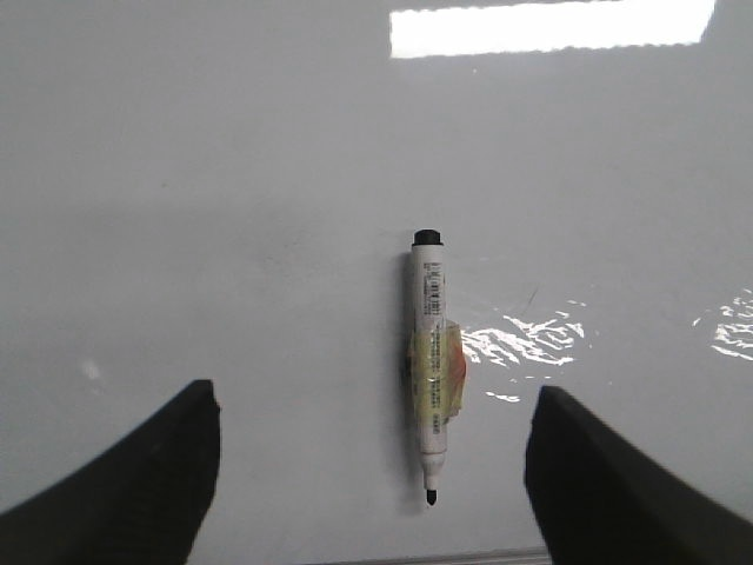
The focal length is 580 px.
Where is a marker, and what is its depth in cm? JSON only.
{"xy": [430, 323], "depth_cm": 27.0}
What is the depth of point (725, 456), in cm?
31.0
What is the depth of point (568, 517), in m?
0.095
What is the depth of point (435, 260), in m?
0.276
